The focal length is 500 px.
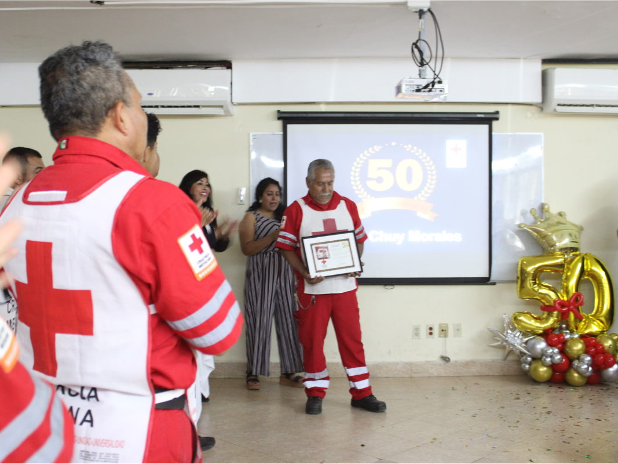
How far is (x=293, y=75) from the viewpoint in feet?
13.3

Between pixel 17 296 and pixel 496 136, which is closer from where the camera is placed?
pixel 17 296

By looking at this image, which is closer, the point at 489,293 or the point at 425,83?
the point at 425,83

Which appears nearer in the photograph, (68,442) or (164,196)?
(68,442)

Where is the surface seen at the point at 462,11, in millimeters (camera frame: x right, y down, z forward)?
(947, -1359, 3083)

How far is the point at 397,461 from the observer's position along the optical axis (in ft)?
8.18

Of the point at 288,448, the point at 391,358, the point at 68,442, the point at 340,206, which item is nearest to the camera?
the point at 68,442

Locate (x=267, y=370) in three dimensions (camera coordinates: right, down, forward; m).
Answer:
(-0.32, 1.06, 3.84)

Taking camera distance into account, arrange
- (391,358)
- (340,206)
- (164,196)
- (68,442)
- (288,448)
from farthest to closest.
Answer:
(391,358)
(340,206)
(288,448)
(164,196)
(68,442)

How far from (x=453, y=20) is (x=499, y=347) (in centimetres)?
260

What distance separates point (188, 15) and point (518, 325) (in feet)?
10.7

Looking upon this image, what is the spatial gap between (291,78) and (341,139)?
636 millimetres

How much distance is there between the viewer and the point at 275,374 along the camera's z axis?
4.08 m

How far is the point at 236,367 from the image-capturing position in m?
4.08

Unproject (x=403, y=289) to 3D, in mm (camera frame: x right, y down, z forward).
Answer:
(787, 480, 4164)

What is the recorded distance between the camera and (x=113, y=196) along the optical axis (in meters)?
0.79

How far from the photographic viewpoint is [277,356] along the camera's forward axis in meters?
4.08

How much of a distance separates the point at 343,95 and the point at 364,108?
205 mm

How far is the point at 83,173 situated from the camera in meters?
0.85

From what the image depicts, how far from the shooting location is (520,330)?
13.0 ft

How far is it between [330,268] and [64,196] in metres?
2.44

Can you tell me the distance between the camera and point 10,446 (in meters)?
0.44

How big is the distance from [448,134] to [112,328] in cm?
378
